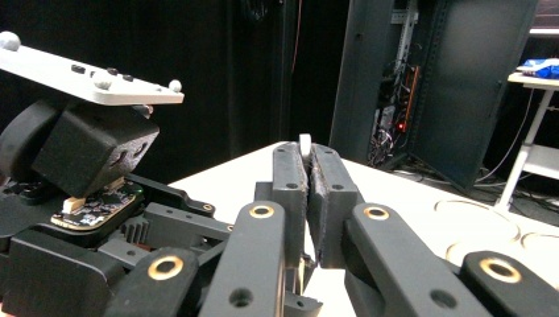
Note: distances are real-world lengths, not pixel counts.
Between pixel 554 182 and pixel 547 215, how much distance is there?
0.252 metres

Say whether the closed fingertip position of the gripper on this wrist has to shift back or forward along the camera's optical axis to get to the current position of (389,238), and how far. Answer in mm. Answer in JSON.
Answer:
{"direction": "back", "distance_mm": 49}

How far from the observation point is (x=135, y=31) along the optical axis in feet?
3.298

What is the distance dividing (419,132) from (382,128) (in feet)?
0.861

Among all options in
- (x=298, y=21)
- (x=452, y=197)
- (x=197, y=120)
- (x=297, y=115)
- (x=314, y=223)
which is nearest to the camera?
(x=314, y=223)

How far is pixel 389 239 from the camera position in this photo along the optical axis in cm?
6.3

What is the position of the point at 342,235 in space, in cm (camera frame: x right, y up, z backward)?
(1.8, -2.2, -8.1)

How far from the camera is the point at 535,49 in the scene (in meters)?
1.393

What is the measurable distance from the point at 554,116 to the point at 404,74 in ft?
2.576

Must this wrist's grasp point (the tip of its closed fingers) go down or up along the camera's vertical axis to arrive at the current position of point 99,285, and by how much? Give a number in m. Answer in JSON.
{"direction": "down", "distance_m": 0.031}

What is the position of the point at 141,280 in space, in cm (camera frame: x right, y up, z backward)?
(-2.5, -2.2, -5.2)

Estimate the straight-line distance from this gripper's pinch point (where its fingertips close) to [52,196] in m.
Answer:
0.100

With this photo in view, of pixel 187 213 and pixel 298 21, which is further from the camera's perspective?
pixel 298 21

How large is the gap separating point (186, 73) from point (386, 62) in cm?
122.4

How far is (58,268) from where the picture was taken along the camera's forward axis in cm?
8.9

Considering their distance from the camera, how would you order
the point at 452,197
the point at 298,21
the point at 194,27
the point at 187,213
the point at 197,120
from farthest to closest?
the point at 298,21
the point at 197,120
the point at 194,27
the point at 452,197
the point at 187,213

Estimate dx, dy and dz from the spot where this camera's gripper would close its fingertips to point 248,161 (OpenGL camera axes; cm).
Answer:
(-7.1, 0.3, -49.0)

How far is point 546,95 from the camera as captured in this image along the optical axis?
1298 millimetres

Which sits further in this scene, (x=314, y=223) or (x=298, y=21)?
(x=298, y=21)

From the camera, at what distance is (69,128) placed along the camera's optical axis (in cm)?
10.2

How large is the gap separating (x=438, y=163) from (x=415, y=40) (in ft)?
2.524

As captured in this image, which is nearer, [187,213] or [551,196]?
[187,213]

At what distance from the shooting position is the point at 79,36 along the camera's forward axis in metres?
0.897

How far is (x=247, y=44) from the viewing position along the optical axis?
1.376 m

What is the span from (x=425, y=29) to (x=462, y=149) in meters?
0.759

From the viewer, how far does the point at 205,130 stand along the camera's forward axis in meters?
1.354

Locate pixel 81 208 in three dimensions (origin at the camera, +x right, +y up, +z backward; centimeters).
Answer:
(-8.2, -2.0, -11.9)
